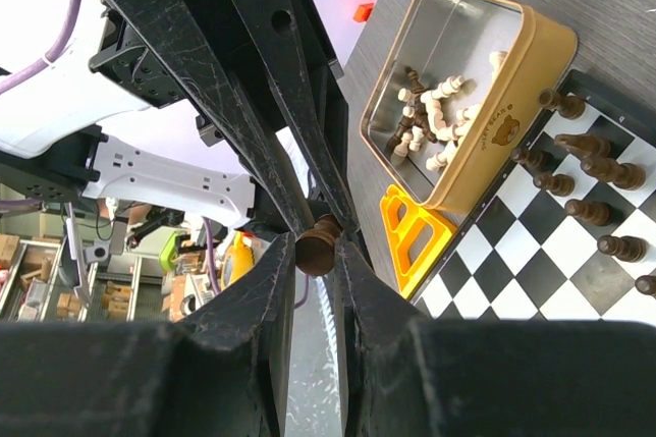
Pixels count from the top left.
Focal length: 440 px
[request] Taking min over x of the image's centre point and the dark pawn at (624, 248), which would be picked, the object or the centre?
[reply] the centre
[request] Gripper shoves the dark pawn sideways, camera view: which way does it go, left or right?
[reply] right
